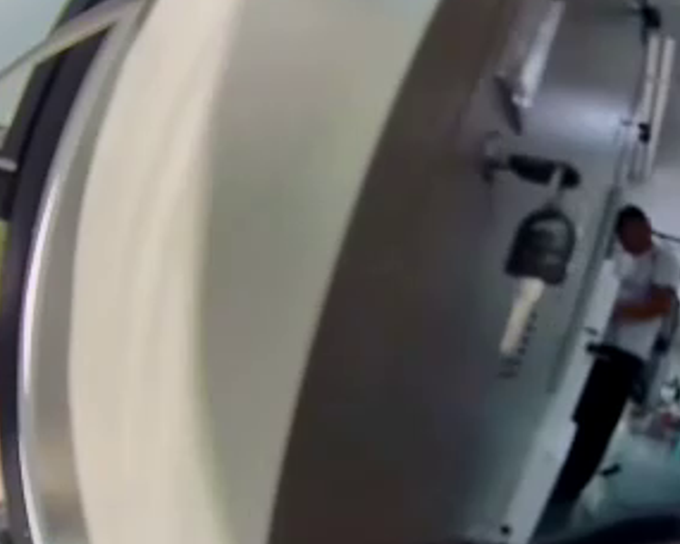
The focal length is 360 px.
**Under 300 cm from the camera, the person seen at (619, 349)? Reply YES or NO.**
YES

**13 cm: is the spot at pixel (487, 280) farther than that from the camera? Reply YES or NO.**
YES

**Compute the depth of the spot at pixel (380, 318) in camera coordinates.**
Relative to the camera, the spot at pixel (380, 318) sits at a depth of 10.8 cm.

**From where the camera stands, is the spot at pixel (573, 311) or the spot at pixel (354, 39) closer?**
Between the spot at pixel (573, 311) and the spot at pixel (354, 39), the one more in the foreground is the spot at pixel (354, 39).

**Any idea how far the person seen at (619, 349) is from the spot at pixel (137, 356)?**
The straight-line distance between the person seen at (619, 349) and the spot at pixel (137, 356) is 200.3 cm.

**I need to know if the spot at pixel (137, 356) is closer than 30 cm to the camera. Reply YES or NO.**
YES

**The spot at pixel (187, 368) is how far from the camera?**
Looking through the camera, the spot at pixel (187, 368) is about 12.4 cm away.

